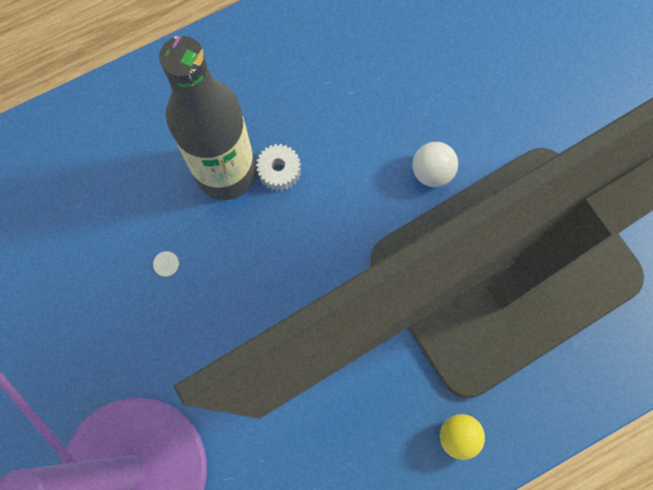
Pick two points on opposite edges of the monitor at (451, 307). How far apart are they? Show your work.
Real span ≈ 16.8 cm
Opposite edges: (403, 226), (497, 384)
Span in the image = sqrt((497 - 403)^2 + (384 - 226)^2) = 184 px
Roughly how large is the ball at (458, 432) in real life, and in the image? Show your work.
Real span ≈ 3.8 cm
Opposite edges: (446, 420), (478, 453)
Span in the image = sqrt((478 - 446)^2 + (453 - 420)^2) = 46 px
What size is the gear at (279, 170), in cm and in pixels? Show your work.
Real span ≈ 4.5 cm
Opposite edges: (275, 145), (282, 190)
Span in the image = sqrt((282 - 275)^2 + (190 - 145)^2) = 46 px
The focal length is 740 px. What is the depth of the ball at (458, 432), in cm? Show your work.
Distance from the camera = focal length * real span / span in the image = 740 * 3.8 / 46 = 61.1 cm
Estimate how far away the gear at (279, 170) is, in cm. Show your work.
Distance from the camera = focal length * real span / span in the image = 740 * 4.5 / 46 = 72.4 cm
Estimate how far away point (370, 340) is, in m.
0.492
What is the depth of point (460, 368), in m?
0.670
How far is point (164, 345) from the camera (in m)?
0.685
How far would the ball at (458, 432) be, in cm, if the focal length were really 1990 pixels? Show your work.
Distance from the camera = focal length * real span / span in the image = 1990 * 3.8 / 46 = 164.4 cm
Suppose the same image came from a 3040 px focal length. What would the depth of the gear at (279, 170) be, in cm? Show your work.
Distance from the camera = focal length * real span / span in the image = 3040 * 4.5 / 46 = 297.4 cm
